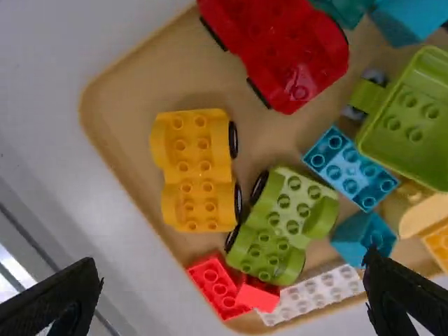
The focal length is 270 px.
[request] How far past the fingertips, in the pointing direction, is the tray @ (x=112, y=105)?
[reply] about 149 millimeters
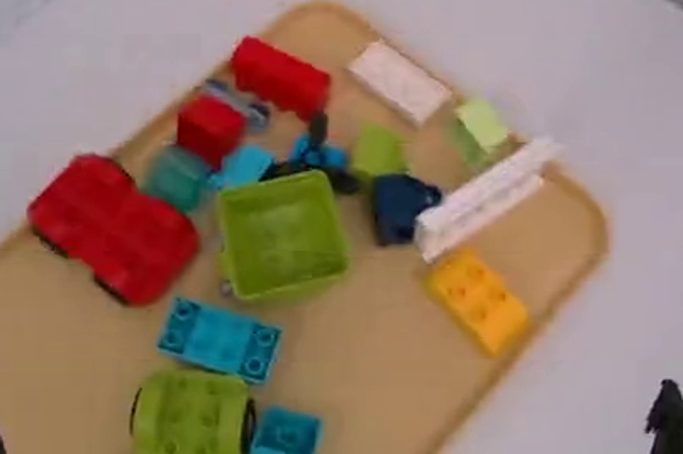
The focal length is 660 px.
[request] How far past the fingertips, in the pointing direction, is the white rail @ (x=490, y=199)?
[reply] about 271 millimeters
